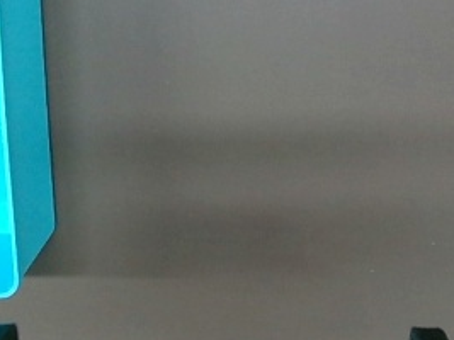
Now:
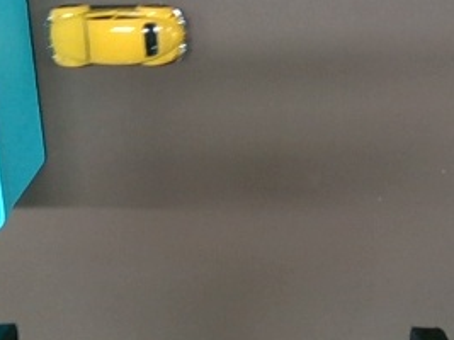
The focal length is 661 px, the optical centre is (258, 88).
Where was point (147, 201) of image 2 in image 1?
[150, 270]
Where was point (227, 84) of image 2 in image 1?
[230, 157]
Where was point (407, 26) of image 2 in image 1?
[398, 104]
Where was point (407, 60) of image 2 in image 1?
[399, 136]
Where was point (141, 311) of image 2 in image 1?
out of view
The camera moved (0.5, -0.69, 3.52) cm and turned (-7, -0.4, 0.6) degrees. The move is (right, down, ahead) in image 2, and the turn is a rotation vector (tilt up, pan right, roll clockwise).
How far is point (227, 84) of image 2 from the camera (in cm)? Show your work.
In image 1: (230, 157)
Lens distortion: small
Corrected for the turn = (230, 157) rotated by (7, 0.4, -0.6) degrees = (235, 76)
Parallax in x = 235 − 227 = 8 px, too small to triangulate
Depth ≈ 53.4 cm
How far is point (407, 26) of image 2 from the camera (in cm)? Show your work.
In image 1: (398, 104)
Lens distortion: small
Corrected for the turn = (398, 104) rotated by (7, 0.4, -0.6) degrees = (403, 21)
Parallax in y = 21 − 26 = -5 px, too small to triangulate
Depth ≈ 51.1 cm
